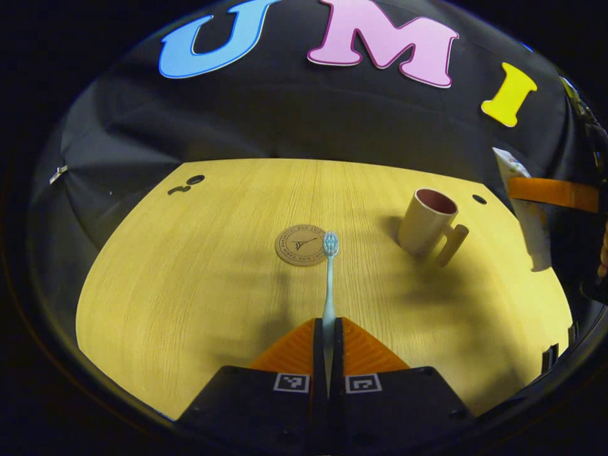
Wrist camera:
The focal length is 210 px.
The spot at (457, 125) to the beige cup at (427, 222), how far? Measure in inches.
16.1 in
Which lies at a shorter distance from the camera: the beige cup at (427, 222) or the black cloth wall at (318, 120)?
The beige cup sits closer.
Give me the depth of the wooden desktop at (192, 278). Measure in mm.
Maybe 271 mm.
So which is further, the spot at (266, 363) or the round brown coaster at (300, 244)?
The round brown coaster at (300, 244), it's more distant.
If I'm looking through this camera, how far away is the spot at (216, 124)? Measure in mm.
The camera is 432 mm from the spot at (216, 124).
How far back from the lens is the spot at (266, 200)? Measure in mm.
Looks like 419 mm.
